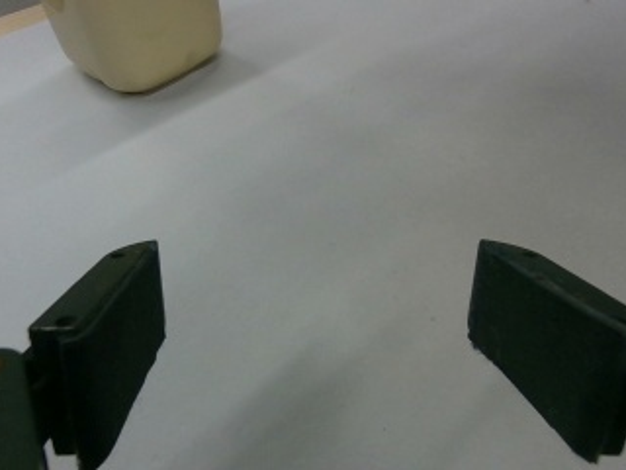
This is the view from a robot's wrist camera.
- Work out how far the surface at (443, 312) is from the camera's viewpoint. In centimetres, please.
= 16
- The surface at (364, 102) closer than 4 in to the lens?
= Nope
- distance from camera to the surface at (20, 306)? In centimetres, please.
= 16
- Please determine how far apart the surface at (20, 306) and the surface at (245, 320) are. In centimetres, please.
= 9
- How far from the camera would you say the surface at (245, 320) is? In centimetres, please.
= 16
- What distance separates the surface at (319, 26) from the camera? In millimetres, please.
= 306
